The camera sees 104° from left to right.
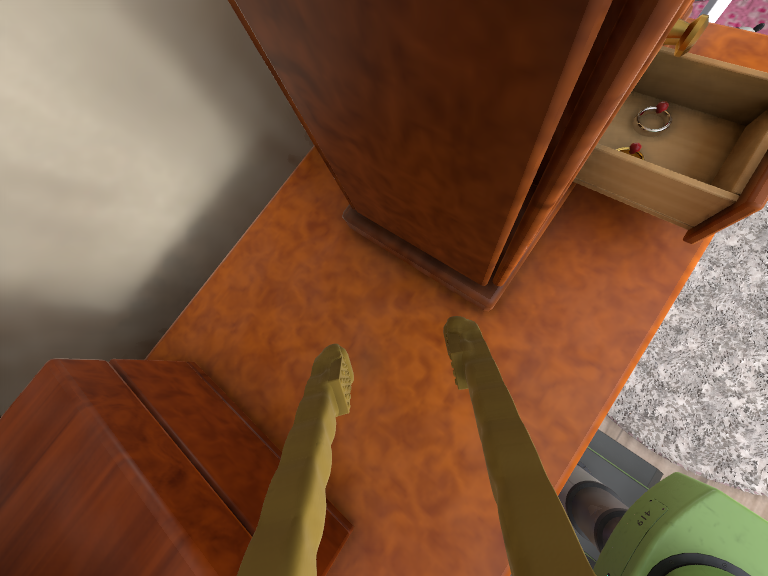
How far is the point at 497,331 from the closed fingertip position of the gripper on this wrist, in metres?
0.104

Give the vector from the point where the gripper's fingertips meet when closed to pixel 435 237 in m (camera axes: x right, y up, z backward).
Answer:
(0.025, 0.069, -0.023)

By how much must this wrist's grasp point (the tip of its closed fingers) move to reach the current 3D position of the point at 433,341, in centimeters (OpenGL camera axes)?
(3.2, -0.7, -7.3)

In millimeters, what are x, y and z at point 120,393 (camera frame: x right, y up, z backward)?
(-166, -66, -189)

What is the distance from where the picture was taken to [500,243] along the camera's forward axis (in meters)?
0.146

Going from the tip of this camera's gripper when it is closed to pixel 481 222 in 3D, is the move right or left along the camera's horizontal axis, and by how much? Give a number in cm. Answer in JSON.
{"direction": "right", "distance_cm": 3.7}

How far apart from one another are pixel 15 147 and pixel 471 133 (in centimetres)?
31.6

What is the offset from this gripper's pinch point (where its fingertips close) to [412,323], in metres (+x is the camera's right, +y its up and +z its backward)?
(0.016, 0.007, -0.081)

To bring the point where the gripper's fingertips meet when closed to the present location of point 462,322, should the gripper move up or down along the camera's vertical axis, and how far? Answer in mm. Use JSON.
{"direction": "up", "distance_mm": 19}

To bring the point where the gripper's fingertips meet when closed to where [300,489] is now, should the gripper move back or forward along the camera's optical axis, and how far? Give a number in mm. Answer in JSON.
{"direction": "back", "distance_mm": 92}

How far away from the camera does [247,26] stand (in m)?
0.121

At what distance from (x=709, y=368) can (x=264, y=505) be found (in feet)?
6.415

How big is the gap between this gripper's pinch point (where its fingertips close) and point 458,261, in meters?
0.078

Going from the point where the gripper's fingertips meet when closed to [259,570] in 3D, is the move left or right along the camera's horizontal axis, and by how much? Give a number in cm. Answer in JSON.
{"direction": "left", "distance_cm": 3.2}

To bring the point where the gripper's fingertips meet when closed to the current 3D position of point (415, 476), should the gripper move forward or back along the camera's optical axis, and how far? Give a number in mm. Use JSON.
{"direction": "forward", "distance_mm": 51}

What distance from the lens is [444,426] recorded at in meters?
0.225

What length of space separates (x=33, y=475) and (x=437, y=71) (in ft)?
0.879

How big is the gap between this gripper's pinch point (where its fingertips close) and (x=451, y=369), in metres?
0.084

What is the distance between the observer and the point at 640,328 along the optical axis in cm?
21.6

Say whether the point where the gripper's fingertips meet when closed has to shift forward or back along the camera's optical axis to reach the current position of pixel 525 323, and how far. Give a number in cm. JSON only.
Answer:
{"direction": "forward", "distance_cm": 6.3}
